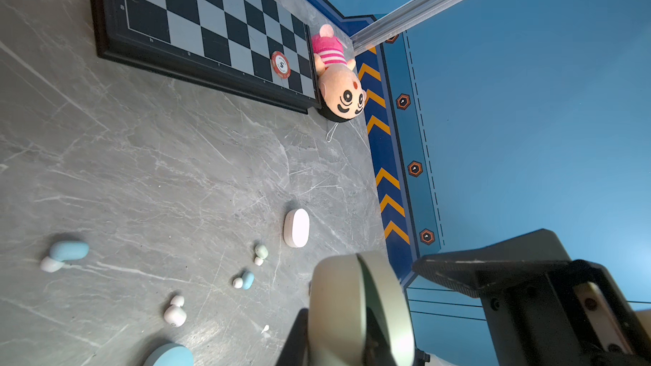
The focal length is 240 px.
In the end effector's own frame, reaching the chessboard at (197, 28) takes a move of 0.16 m left, 0.11 m up and 0.27 m forward.
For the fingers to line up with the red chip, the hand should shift 0.08 m left.
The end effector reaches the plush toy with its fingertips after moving 0.02 m right, 0.03 m up and 0.45 m forward.
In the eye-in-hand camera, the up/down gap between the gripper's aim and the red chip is 0.08 m up.
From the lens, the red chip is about 0.39 m away.
